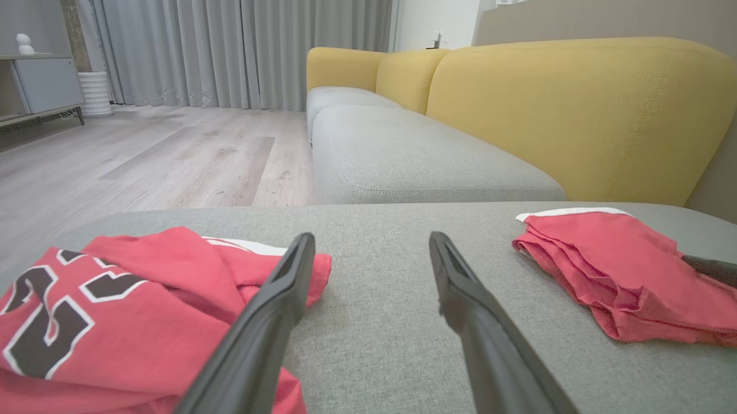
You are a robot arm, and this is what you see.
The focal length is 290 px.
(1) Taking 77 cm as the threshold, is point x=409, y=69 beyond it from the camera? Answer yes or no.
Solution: Yes.
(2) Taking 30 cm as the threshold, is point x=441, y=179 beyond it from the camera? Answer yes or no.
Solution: Yes.
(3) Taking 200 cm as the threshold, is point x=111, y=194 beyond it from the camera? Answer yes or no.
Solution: No.
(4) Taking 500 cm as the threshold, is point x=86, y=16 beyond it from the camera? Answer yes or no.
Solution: No.
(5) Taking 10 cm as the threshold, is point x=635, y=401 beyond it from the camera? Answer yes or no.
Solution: Yes.
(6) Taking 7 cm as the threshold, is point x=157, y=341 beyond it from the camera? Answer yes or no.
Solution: Yes.
